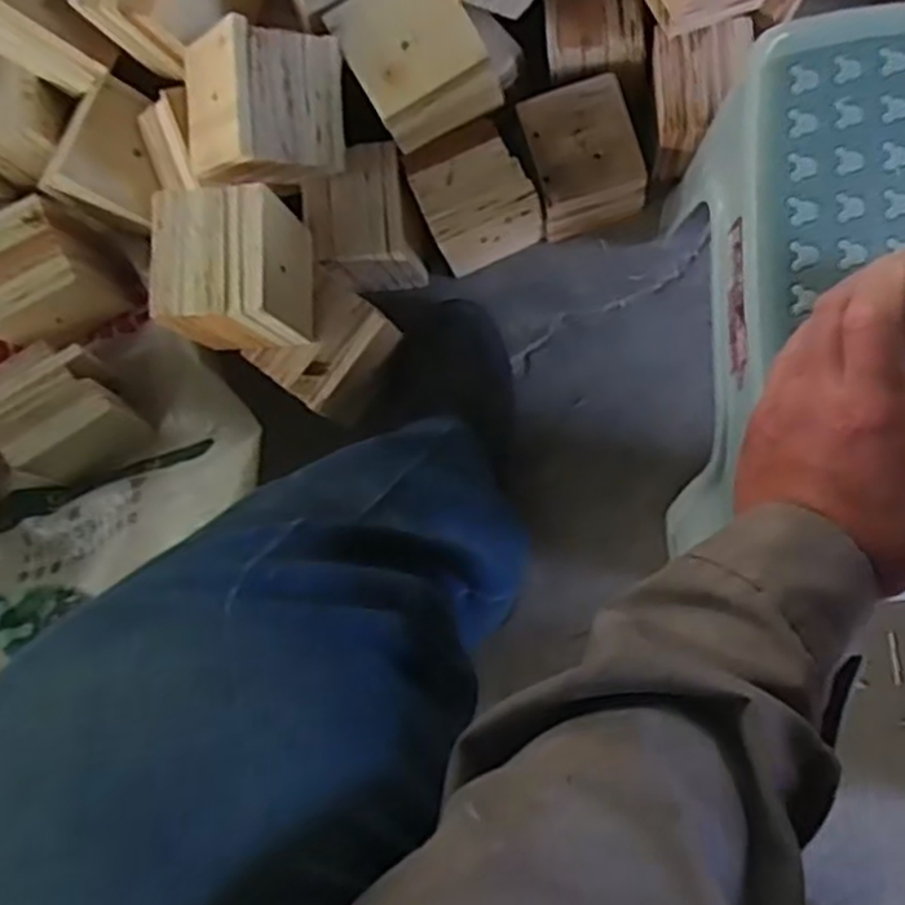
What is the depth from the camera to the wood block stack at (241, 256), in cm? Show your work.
Edges: (230, 185), (230, 350)
Real size parallel to the image plane ≈ 12.4 cm
Apparent size = 350 - 185 = 165 px
Focal length ≈ 860 px
Distance = focal length * real size / apparent size = 860 * 12.4 / 165 = 64.6 cm
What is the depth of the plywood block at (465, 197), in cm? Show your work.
Edges: (446, 134), (505, 257)
Real size parallel to the image plane ≈ 11.5 cm
Apparent size = sqrt((505 - 446)^2 + (257 - 134)^2) = 136 px
Distance = focal length * real size / apparent size = 860 * 11.5 / 136 = 72.7 cm
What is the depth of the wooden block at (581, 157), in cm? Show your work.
Edges: (558, 87), (600, 227)
Real size parallel to the image plane ≈ 12.5 cm
Apparent size = sqrt((600 - 558)^2 + (227 - 87)^2) = 146 px
Distance = focal length * real size / apparent size = 860 * 12.5 / 146 = 73.6 cm
